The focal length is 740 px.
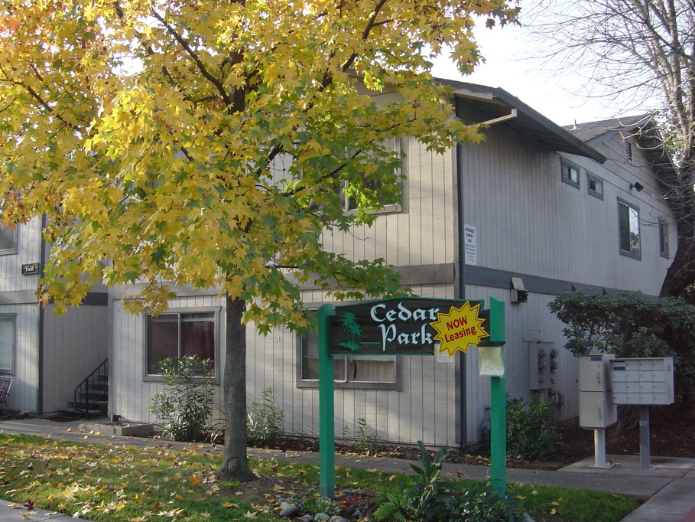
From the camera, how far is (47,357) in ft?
54.3

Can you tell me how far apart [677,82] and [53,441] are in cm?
1251

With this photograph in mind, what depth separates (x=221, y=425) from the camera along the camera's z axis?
41.6 feet

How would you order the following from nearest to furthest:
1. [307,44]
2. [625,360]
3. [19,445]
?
[307,44] → [625,360] → [19,445]

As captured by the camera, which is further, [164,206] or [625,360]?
[625,360]

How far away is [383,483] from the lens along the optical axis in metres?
8.48

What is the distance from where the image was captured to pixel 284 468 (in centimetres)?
950

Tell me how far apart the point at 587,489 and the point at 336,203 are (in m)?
4.37

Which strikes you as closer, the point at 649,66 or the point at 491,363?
the point at 491,363

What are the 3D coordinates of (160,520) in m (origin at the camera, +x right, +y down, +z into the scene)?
(-1.80, 2.49, 7.07)

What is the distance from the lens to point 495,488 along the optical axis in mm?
6801

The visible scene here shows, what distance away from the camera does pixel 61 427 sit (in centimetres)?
1463

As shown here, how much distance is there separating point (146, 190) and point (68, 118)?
1.69 metres

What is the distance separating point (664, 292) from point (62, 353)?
44.2 feet

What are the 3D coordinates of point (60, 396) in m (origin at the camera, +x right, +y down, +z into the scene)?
(-6.52, 3.09, 16.73)

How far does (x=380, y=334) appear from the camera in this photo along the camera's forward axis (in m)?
7.59

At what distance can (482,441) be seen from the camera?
36.5 feet

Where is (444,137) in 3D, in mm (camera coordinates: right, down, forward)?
(1154, -1468, 8760)

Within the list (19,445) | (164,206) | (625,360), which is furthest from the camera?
(19,445)

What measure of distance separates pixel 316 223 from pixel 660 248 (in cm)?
1749

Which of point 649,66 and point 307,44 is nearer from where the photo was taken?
point 307,44

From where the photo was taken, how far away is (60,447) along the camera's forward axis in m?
11.6

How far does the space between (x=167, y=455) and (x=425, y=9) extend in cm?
704
